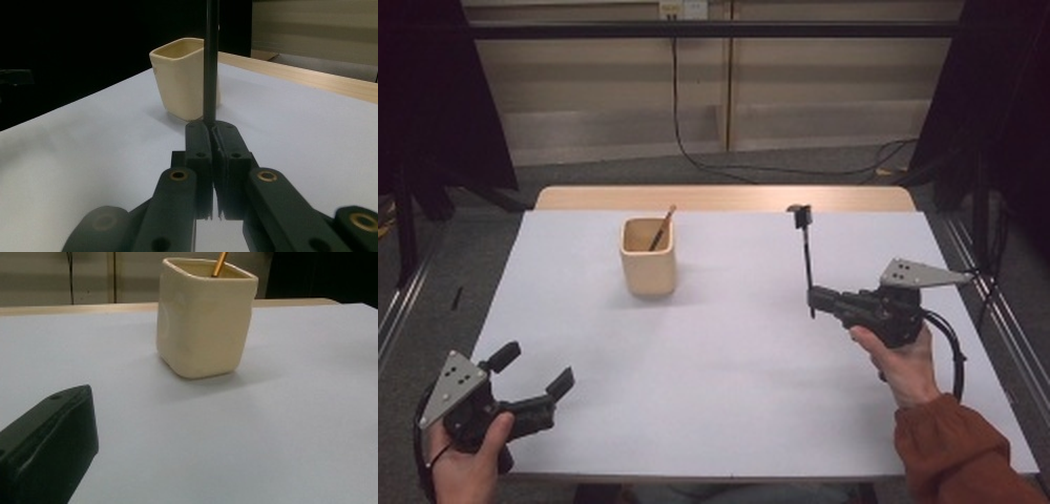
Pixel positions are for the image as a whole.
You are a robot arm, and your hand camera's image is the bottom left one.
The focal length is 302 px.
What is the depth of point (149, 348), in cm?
37.1
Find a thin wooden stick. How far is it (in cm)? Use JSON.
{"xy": [223, 255], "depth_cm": 33.8}
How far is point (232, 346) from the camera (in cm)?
32.2
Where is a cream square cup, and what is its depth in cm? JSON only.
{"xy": [204, 315], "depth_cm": 28.2}
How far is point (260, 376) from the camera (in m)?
0.35
